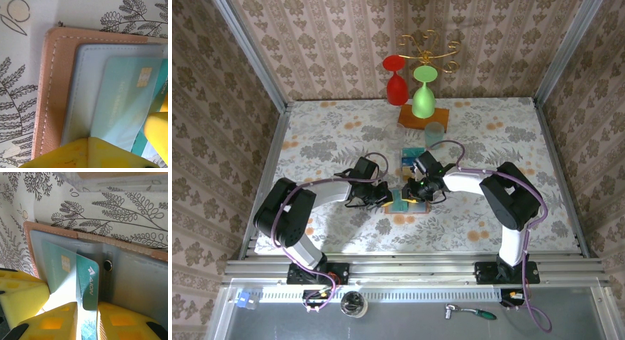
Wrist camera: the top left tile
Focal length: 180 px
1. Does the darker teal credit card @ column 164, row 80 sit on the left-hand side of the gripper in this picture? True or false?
False
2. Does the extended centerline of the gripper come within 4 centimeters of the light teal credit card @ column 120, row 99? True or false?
True
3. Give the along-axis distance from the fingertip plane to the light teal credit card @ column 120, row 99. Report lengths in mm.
14 millimeters
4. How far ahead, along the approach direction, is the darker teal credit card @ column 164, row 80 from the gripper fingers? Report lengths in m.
0.040 meters
